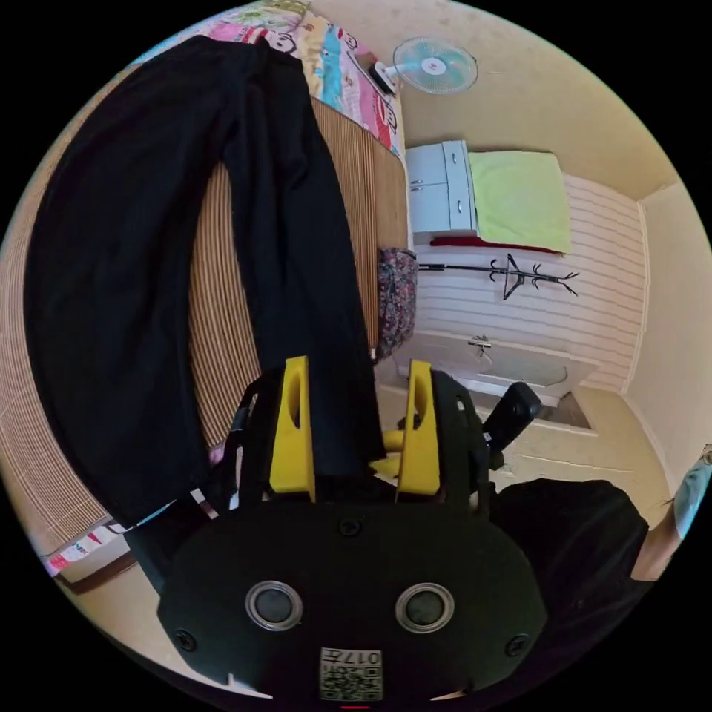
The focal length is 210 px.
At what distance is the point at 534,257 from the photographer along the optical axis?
4.714ft

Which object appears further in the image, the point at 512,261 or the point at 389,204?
the point at 512,261

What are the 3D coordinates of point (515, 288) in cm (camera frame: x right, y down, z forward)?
(153.8, -74.9, 165.4)

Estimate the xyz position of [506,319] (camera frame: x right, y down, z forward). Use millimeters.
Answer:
(1573, -474, 1884)

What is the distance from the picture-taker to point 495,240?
1.486 meters

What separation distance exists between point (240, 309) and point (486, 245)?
2.217 meters

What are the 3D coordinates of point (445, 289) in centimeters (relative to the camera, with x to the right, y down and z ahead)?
(95.3, -82.9, 214.2)

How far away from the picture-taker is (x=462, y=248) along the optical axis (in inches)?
70.74

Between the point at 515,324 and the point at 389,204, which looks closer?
the point at 389,204

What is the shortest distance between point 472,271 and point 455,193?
0.812 metres

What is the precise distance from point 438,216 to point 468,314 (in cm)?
109.9

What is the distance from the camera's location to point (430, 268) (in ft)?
6.686

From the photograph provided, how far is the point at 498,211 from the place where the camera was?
1342 millimetres

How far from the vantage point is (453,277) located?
2.011 meters

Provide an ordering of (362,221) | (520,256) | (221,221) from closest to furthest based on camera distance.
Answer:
(221,221), (362,221), (520,256)

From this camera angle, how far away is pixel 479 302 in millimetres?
1983

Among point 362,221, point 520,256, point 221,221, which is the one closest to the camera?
point 221,221

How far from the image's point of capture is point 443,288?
7.034 feet

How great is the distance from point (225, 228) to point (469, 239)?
83.68 inches

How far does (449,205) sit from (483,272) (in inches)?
29.80

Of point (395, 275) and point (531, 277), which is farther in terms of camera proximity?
point (531, 277)

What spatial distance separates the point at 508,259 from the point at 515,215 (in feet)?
1.479

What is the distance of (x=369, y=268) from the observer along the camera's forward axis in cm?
69.0
